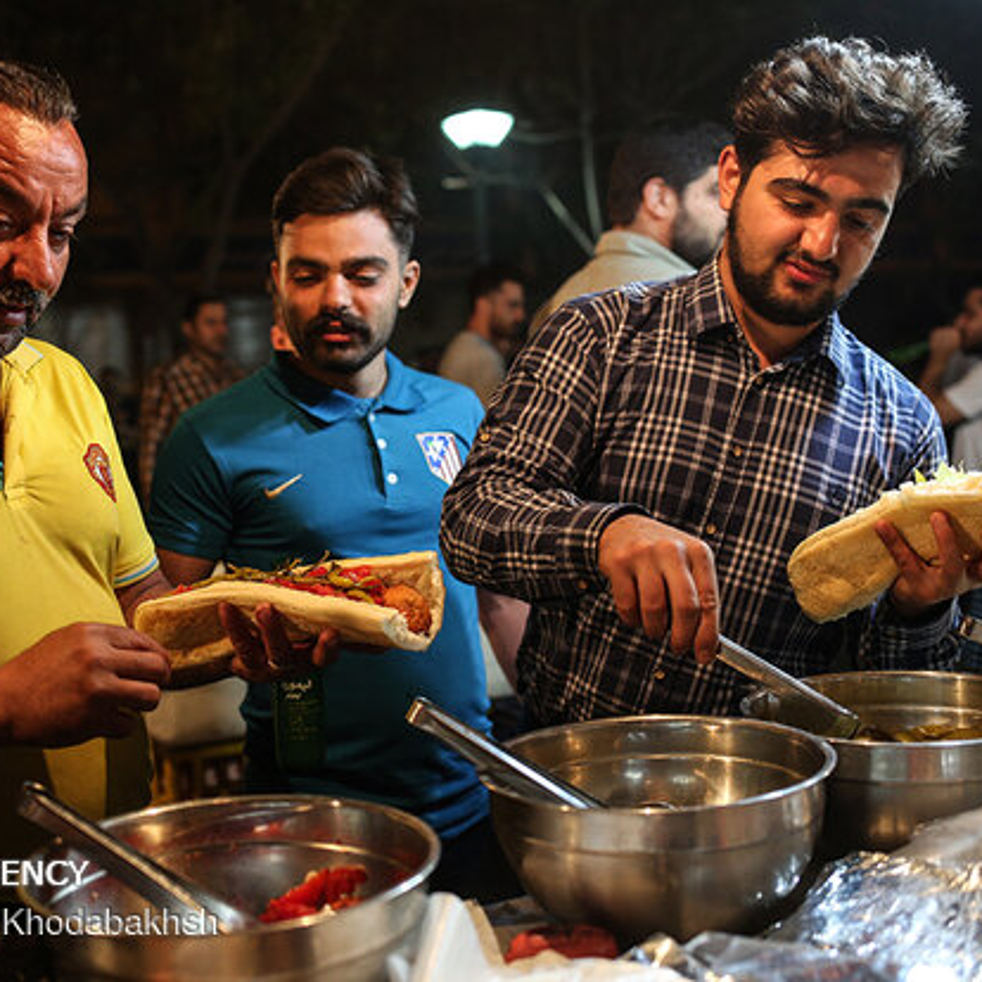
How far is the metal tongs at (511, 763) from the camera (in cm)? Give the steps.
Endpoints: (411, 702), (593, 809)
Real span ~ 30.2 cm
Apparent span = sqrt((593 - 411)**2 + (809 - 702)**2) = 211 px
Focal length ~ 1250 px
Depth = focal length * real span / apparent span = 1250 * 30.2 / 211 = 178.9 cm
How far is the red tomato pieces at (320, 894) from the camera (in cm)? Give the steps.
Endpoints: (266, 904), (367, 880)
Real span ~ 13.8 cm
Apparent span = sqrt((367 - 266)**2 + (904 - 880)**2) = 104 px
Depth = focal length * real span / apparent span = 1250 * 13.8 / 104 = 165.9 cm
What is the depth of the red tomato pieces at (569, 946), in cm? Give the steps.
Endpoints: (507, 947), (618, 944)
Real span ~ 14.7 cm
Apparent span = sqrt((618 - 507)**2 + (947 - 944)**2) = 111 px
Depth = focal length * real span / apparent span = 1250 * 14.7 / 111 = 165.5 cm
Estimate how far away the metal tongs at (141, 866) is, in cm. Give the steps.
Endpoints: (20, 789), (244, 929)
Real span ~ 32.1 cm
Apparent span = sqrt((244 - 20)**2 + (929 - 789)**2) = 264 px
Depth = focal length * real span / apparent span = 1250 * 32.1 / 264 = 152.0 cm
